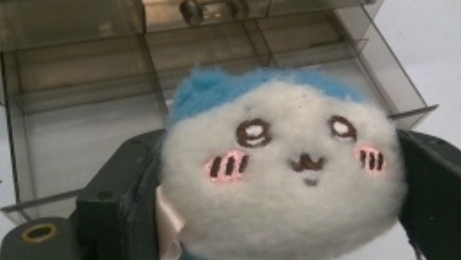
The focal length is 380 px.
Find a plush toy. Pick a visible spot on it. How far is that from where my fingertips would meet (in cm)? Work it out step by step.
Where the fingertips would meet: at (276, 159), depth ≈ 11.2 cm
Plush toy: at (283, 174), depth ≈ 7.3 cm
Forward = object depth − fingertip depth = 7.3 − 11.2 = -3.9 cm
Right of the fingertips ≈ -0.2 cm
Down from the fingertips ≈ 0.2 cm
Total distance = √(forward² + right² + down²) = √((-3.9)² + (-0.2)² + 0.2²) = 3.9 cm
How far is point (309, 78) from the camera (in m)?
0.087
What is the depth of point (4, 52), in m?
0.181
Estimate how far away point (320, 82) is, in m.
0.087
